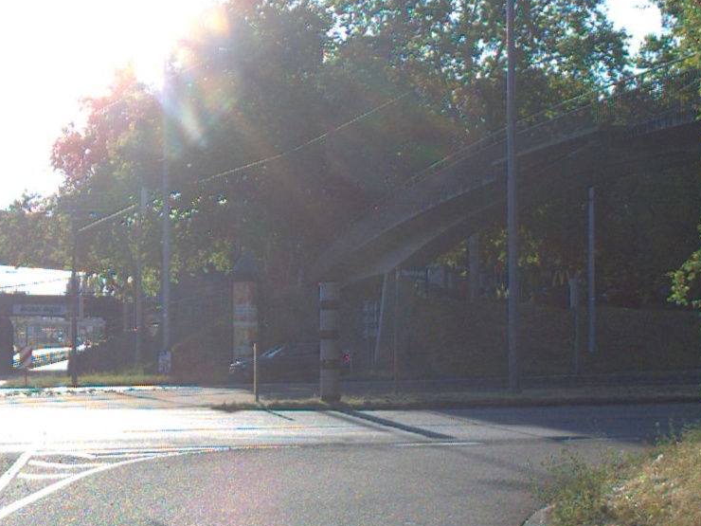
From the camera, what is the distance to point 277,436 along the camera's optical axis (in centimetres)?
2347

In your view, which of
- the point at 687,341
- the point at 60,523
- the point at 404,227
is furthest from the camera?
the point at 687,341

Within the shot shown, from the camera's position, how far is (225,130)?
7645 centimetres

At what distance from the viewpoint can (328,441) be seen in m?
22.7

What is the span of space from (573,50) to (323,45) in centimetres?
1235

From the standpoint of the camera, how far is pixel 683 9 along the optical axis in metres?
13.6

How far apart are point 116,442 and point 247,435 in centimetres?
237

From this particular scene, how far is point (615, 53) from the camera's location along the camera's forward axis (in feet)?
252

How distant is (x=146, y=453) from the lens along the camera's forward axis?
19750 millimetres

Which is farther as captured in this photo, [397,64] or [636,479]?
[397,64]

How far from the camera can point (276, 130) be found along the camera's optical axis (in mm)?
76068

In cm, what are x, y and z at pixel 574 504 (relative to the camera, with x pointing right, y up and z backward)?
(180, -187, -1257)

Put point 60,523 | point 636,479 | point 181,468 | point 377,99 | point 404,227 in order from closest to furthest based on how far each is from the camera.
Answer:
point 60,523, point 636,479, point 181,468, point 404,227, point 377,99

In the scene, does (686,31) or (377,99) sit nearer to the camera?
(686,31)

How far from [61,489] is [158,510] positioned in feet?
6.43

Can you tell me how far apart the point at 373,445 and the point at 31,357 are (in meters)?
36.5

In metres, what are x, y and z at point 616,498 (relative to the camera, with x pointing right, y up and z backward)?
(2.31, -1.96, -13.60)

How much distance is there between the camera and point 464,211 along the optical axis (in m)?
59.4

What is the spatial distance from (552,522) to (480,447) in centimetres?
968

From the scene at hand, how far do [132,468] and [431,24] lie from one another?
197 feet

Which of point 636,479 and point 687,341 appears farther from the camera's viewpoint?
point 687,341

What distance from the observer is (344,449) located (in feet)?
68.9

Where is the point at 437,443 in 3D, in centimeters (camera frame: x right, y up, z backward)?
(128, -254, -2283)
